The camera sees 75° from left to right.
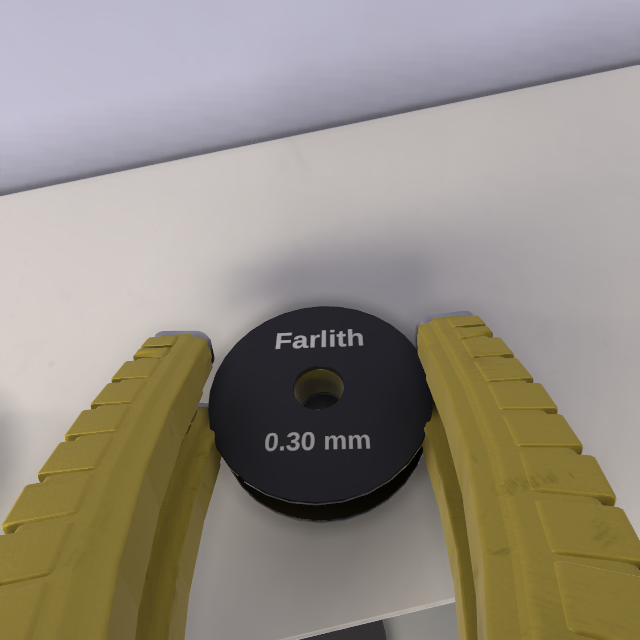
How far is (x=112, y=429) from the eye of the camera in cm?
9.5

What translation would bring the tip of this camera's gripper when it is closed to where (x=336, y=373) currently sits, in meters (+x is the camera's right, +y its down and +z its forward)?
(0.007, -0.003, 0.008)

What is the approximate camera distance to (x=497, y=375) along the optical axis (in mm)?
102

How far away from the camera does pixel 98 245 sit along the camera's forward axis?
220 mm

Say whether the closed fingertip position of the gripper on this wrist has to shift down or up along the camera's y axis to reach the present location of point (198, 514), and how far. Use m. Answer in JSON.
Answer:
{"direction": "down", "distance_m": 0.033}

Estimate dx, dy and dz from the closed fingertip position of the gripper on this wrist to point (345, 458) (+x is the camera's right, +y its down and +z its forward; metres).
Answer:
(0.009, 0.021, -0.015)

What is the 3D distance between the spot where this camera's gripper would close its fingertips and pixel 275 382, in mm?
16

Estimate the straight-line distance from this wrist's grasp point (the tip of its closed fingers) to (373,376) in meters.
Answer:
0.021

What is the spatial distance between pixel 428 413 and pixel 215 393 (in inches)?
2.96

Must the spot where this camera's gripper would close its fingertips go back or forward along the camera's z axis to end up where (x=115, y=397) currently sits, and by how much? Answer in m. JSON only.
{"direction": "back", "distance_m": 0.039}

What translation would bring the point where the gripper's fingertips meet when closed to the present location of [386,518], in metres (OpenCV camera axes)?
(0.026, 0.053, 0.012)

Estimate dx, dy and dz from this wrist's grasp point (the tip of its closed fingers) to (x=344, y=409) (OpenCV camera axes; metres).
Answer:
(0.010, 0.008, -0.004)

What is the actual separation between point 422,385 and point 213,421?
74mm

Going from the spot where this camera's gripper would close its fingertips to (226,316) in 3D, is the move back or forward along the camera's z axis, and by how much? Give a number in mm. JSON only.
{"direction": "forward", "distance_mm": 52}

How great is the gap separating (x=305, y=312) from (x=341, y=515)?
7.8cm

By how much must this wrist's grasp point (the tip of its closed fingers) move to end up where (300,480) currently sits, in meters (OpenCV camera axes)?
(-0.005, 0.027, -0.018)

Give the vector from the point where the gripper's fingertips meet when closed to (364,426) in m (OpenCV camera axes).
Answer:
(0.016, 0.013, -0.008)

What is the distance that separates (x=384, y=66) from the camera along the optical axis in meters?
0.222

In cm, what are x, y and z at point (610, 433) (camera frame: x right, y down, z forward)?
(11.5, 4.5, 16.4)

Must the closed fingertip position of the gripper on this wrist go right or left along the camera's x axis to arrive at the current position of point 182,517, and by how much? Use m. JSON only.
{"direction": "left", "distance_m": 0.035}
